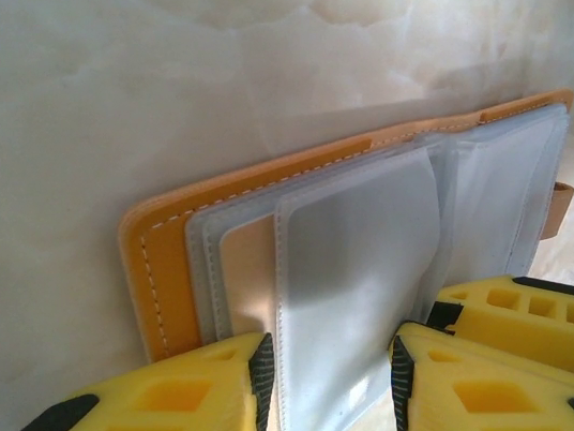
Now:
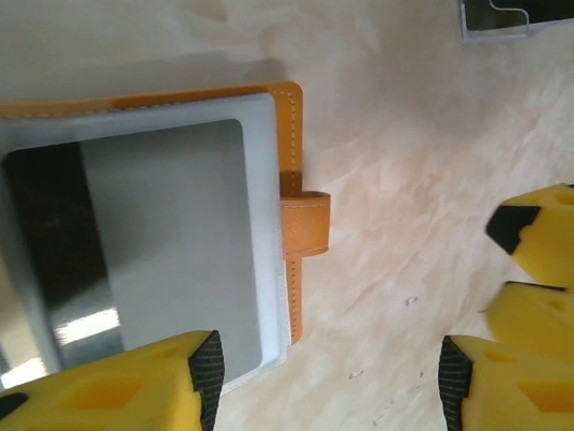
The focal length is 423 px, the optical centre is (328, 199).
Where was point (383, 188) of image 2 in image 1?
hidden
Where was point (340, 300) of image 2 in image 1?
hidden
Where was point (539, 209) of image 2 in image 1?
moved
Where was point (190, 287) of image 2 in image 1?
hidden
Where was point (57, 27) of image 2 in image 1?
[418, 111]
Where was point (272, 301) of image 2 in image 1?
hidden
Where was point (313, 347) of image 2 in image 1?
hidden
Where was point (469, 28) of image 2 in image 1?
out of view
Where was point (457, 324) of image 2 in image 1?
hidden
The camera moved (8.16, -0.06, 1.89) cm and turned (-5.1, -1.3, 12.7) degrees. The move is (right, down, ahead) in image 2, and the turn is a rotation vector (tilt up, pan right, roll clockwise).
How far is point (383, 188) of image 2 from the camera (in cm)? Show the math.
Match in image 1: hidden, so can't triangulate
Depth by eye ≈ 19.6 cm
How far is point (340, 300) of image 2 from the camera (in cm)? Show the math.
Match in image 1: hidden, so can't triangulate
Depth by eye ≈ 19.5 cm
